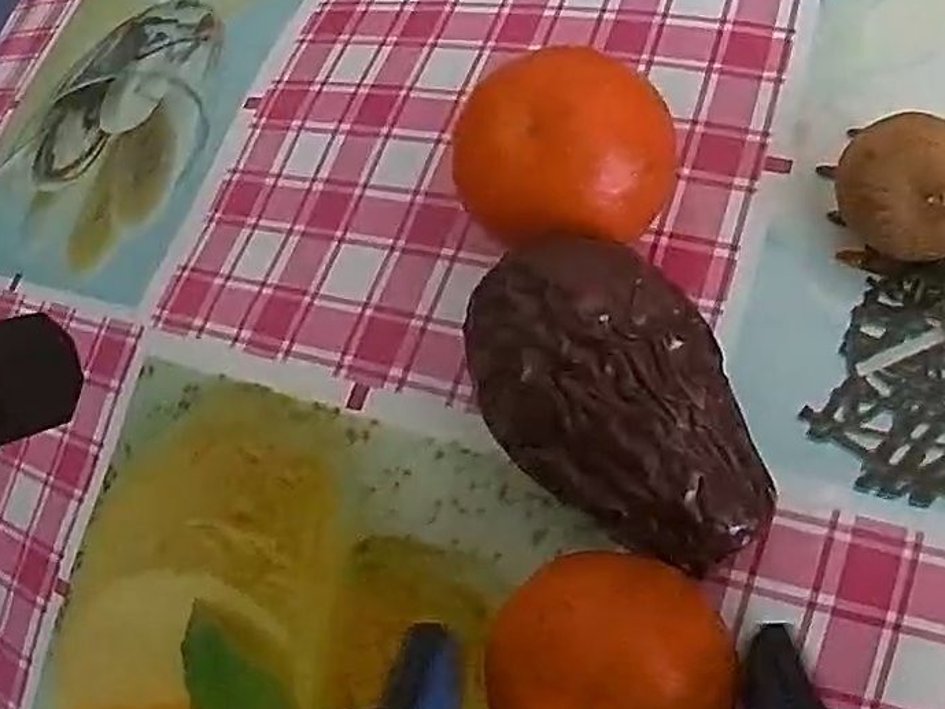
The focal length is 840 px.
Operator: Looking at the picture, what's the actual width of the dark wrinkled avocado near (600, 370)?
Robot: The dark wrinkled avocado near (600, 370): about 3.4cm.
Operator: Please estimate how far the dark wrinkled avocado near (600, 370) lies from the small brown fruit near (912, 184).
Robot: About 6.0cm apart.
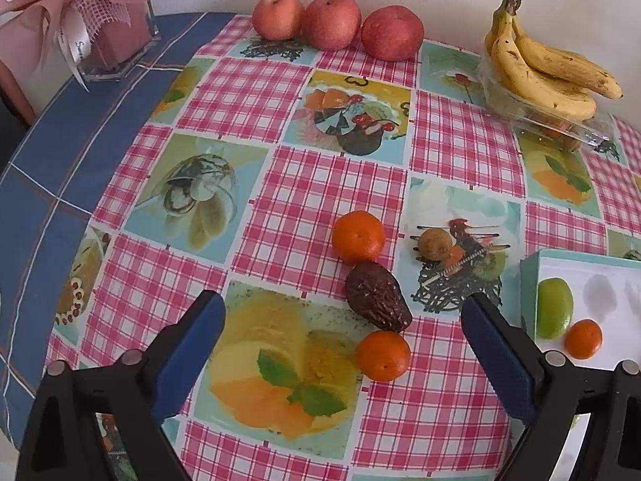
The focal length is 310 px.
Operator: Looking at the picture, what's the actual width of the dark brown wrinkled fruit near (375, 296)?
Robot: The dark brown wrinkled fruit near (375, 296): about 3.3cm.
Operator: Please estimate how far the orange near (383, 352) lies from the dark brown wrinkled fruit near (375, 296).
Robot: About 3.8cm apart.
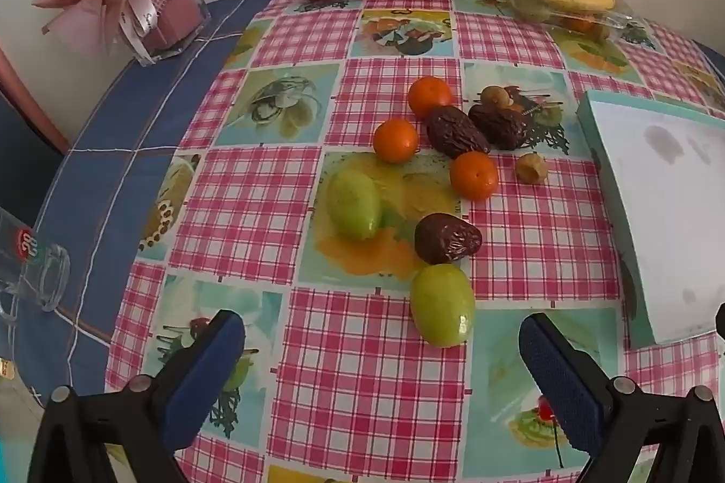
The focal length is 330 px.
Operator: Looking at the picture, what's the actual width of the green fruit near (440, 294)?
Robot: The green fruit near (440, 294): about 3.8cm.
